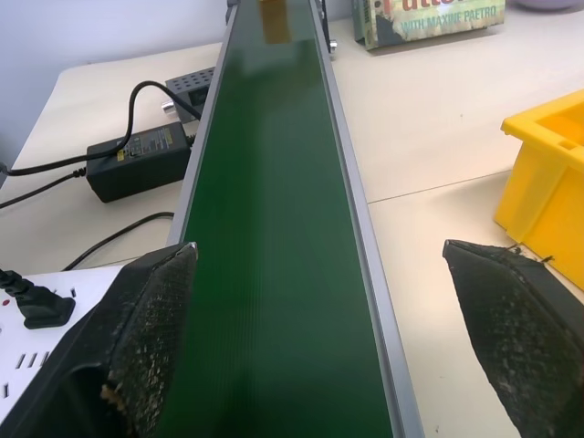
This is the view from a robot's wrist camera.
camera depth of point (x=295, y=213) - 6.9 inches
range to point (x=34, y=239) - 11.7 inches
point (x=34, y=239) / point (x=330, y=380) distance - 11.5 inches
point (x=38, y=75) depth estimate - 21.9 inches
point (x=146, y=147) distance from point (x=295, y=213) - 8.0 inches
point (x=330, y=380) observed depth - 4.7 inches
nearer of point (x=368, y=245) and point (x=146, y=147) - point (x=368, y=245)
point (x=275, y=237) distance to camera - 6.5 inches
